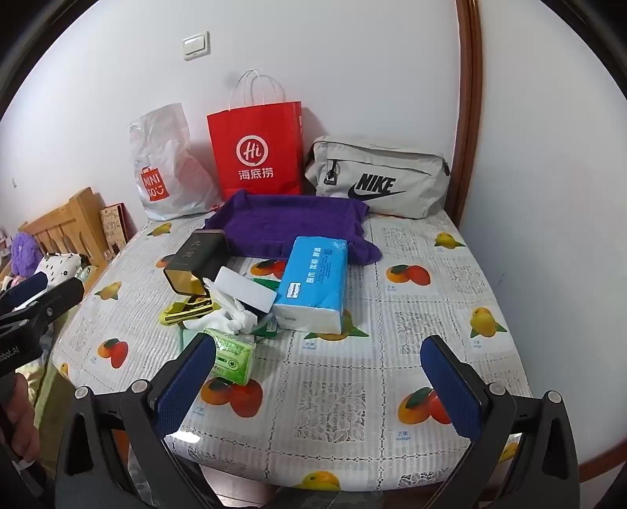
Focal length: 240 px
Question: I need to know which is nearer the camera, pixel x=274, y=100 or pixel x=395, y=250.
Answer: pixel x=395, y=250

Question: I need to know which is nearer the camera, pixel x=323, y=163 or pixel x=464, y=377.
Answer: pixel x=464, y=377

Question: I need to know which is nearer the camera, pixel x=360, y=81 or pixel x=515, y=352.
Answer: pixel x=515, y=352

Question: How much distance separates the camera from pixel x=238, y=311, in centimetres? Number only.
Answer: 29.0

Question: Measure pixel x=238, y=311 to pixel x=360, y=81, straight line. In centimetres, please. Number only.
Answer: 65.1

